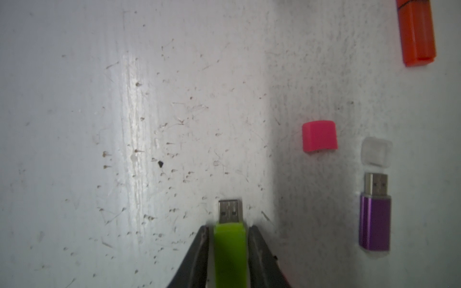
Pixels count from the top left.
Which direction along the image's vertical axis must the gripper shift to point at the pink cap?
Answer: up
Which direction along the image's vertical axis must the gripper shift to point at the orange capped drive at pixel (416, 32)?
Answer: up
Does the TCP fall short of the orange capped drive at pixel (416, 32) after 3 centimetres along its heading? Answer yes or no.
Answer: Yes
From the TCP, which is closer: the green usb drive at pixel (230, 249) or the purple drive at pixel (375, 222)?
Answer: green usb drive
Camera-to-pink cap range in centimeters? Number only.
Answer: 9.7
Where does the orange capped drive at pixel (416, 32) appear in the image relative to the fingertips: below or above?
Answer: Above
